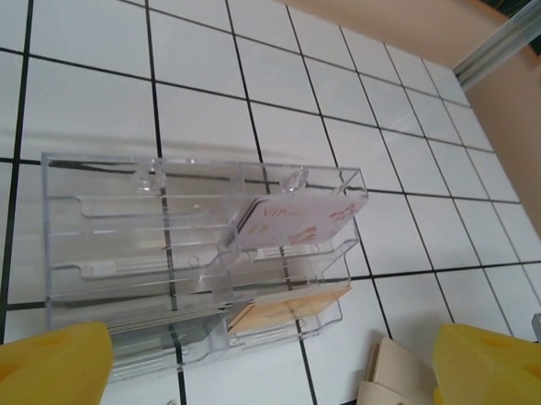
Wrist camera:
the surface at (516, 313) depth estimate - 45 cm
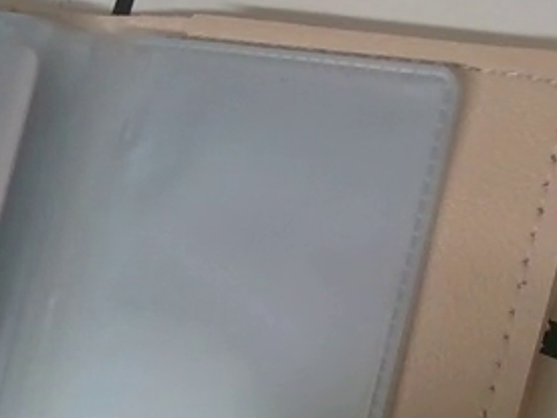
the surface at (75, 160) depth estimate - 12 cm
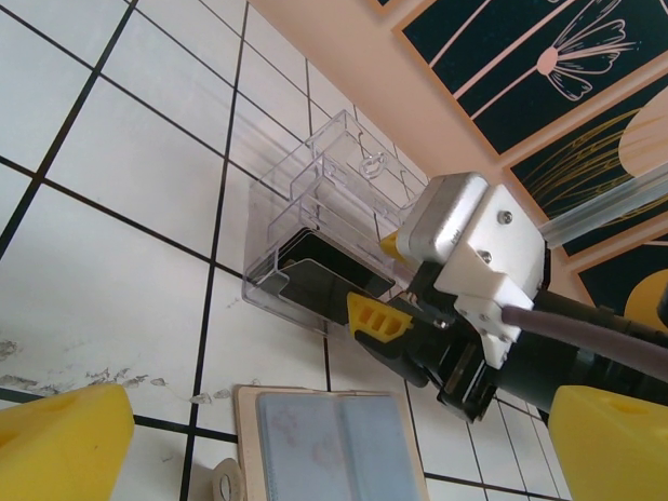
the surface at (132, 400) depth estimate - 19 cm
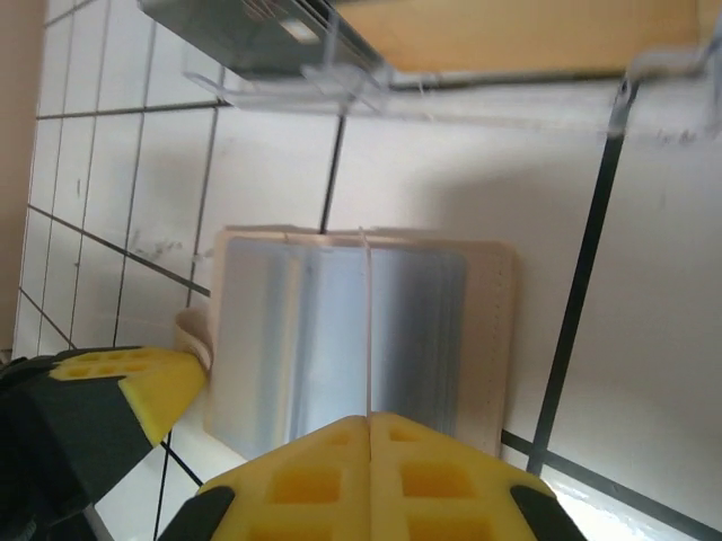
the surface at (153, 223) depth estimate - 29 cm
